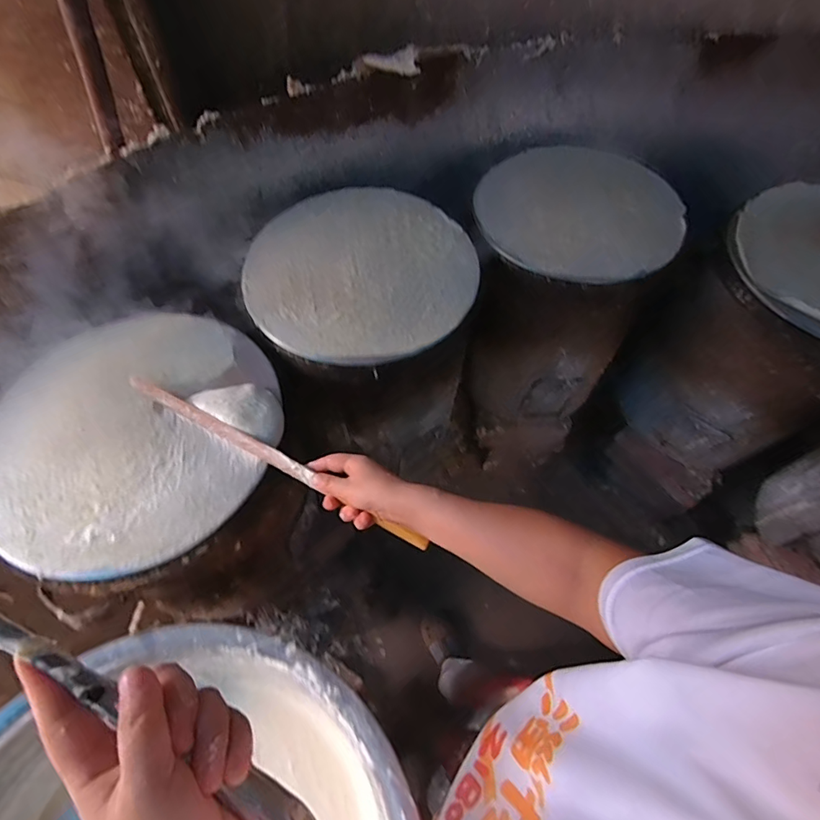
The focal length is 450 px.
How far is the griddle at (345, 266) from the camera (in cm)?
73.8
